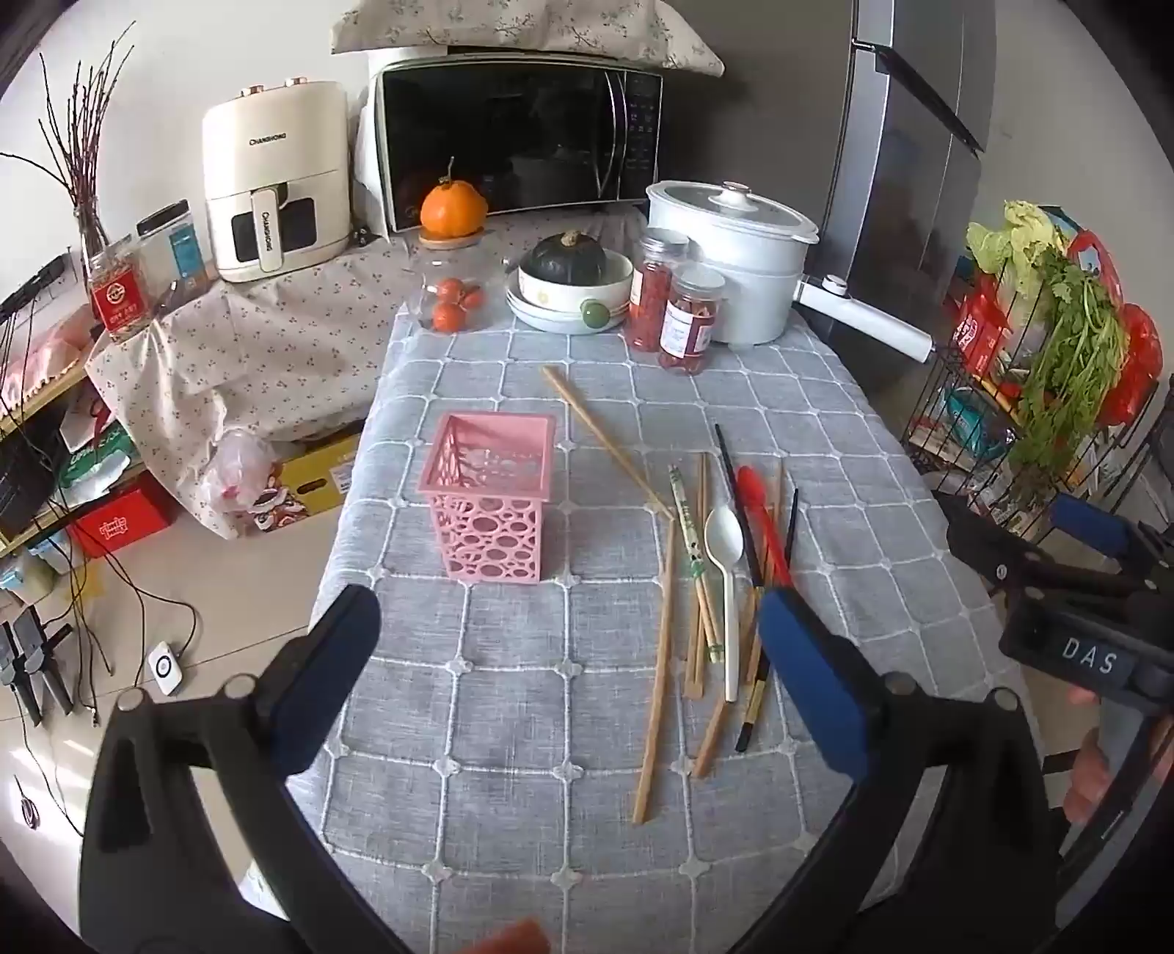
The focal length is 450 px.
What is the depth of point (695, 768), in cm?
21.4
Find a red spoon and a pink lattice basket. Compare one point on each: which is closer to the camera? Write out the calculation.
Red spoon: pixel (752, 494), depth ≈ 37.2 cm
Pink lattice basket: pixel (486, 468), depth ≈ 32.4 cm
Depths: 32.4 < 37.2
Answer: pink lattice basket
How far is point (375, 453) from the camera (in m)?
0.395
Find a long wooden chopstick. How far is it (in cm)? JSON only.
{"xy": [670, 555], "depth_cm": 32.8}
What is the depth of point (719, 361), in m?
0.525
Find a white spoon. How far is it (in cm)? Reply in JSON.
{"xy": [723, 534], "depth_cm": 34.2}
